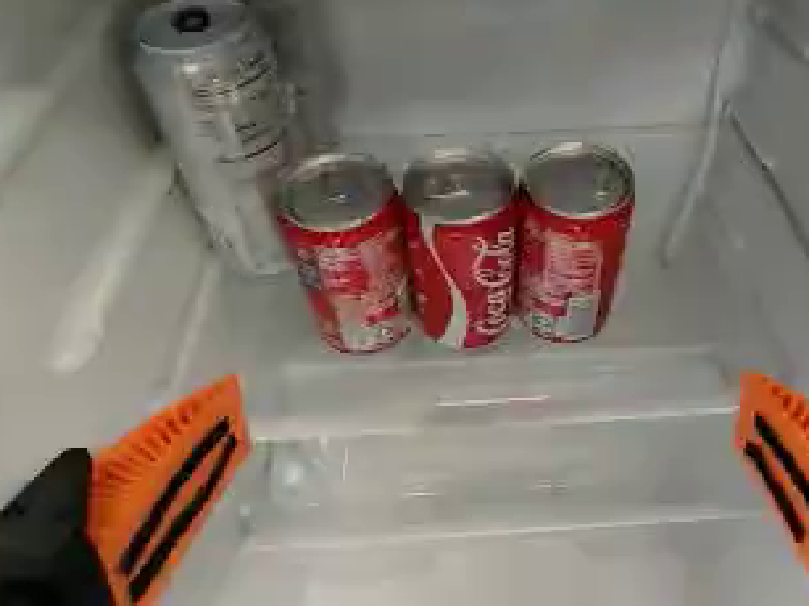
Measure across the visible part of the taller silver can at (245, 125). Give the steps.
Actual size ≈ 6.5 cm
Endpoints: (175, 157), (293, 105)
Apparent size = √((293 - 175)² + (157 - 105)²) = 129 px
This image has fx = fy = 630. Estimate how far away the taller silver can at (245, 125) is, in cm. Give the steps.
Depth = focal length · actual size / apparent size = 630 · 6.5 / 129 = 31.7 cm
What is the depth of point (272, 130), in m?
0.333
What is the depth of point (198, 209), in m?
0.357
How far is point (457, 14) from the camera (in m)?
0.462
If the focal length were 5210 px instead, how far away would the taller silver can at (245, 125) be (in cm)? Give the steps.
Depth = focal length · actual size / apparent size = 5210 · 6.5 / 129 = 262.5 cm
